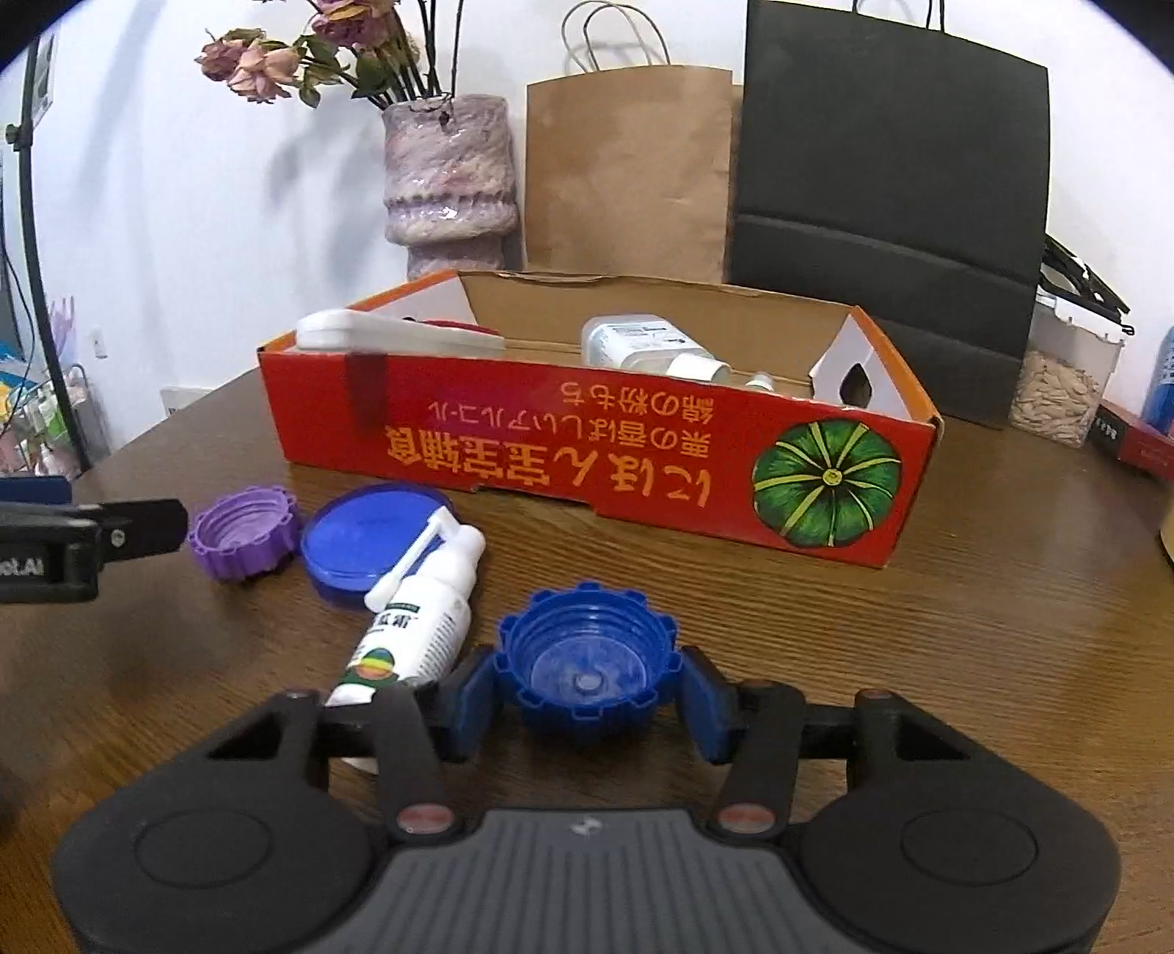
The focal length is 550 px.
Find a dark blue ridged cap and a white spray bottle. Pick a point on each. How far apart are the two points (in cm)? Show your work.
Dark blue ridged cap: pixel (588, 661), depth ≈ 14.3 cm
White spray bottle: pixel (419, 617), depth ≈ 15.0 cm
Gap across the image ≈ 4.9 cm
Depth gap = 15.0 - 14.3 = 0.7 cm
Total distance = √(gap across the image² + depth gap²) = √(4.9² + 0.7²) = 4.9 cm
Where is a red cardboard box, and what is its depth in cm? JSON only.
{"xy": [588, 441], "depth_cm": 21.5}
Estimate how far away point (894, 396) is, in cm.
21.6
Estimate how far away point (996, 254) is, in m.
0.282
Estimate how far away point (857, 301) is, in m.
0.352
